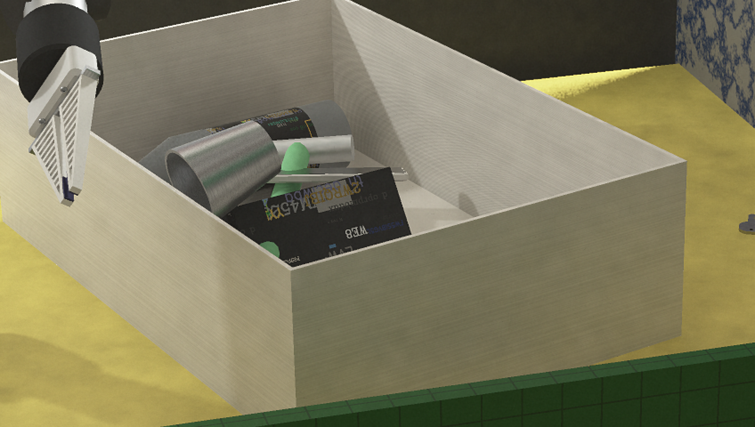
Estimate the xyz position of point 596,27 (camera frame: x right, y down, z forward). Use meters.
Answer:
(0.263, -0.223, 2.726)

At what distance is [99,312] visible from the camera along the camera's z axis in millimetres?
2124

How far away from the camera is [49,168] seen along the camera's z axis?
1.73 m

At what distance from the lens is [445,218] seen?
7.551 feet

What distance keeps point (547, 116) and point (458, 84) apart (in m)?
0.15

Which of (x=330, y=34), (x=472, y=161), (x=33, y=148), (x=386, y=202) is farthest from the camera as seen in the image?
(x=330, y=34)

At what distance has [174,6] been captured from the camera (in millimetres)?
2582

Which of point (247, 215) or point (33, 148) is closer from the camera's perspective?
point (33, 148)

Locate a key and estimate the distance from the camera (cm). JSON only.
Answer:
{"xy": [748, 225], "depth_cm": 226.7}

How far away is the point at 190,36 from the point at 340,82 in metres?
0.19

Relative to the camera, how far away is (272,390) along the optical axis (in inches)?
73.62

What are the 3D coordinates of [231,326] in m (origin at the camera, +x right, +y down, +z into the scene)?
(-0.122, 0.095, 1.910)

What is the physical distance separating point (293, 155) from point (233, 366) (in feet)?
1.27

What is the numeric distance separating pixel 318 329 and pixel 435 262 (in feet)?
0.39

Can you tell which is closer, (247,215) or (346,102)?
(247,215)

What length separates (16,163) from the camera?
2.26 metres

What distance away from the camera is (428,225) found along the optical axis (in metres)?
2.29

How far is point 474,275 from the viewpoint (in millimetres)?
1896
